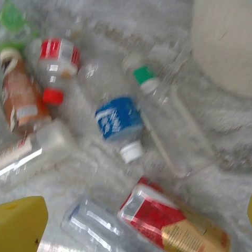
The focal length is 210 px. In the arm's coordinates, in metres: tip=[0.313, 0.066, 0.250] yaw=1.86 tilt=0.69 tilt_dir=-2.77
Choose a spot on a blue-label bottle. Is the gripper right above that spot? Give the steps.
Blue-label bottle: pixel (116, 120)
Going straight down, the gripper lands at: (157, 186)
Offset right in the image ~ -0.053 m
Offset up in the image ~ 0.090 m
Image right, in the arm's axes = (cos(yaw), sin(yaw)) = (cos(1.86), sin(1.86)) = (-0.285, 0.958)
Image up, in the arm's axes = (-sin(yaw), cos(yaw)) = (-0.958, -0.285)
Move = offset right * image right + offset up * image up = -0.053 * (-0.285, 0.958) + 0.090 * (-0.958, -0.285) = (-0.071, -0.076) m
Goal = tip + move = (0.313, 0.066) + (-0.071, -0.076) = (0.242, -0.010) m
Distance to move = sqrt((-0.071)**2 + (-0.076)**2) = 0.104 m
Lined up (within 0.02 m)? 0.104 >= 0.02, so no
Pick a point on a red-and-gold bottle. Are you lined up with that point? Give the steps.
Red-and-gold bottle: pixel (173, 220)
Going straight down, the gripper lands at: (157, 186)
Offset right in the image ~ 0.019 m
Offset up in the image ~ -0.040 m
Image right, in the arm's axes = (cos(yaw), sin(yaw)) = (cos(1.86), sin(1.86)) = (-0.285, 0.958)
Image up, in the arm's axes = (-sin(yaw), cos(yaw)) = (-0.958, -0.285)
Move = offset right * image right + offset up * image up = 0.019 * (-0.285, 0.958) + (-0.040) * (-0.958, -0.285) = (0.033, 0.030) m
Goal = tip + move = (0.313, 0.066) + (0.033, 0.030) = (0.346, 0.096) m
Distance to move = sqrt(0.033**2 + 0.030**2) = 0.045 m
Lined up (within 0.02 m)? 0.045 >= 0.02, so no
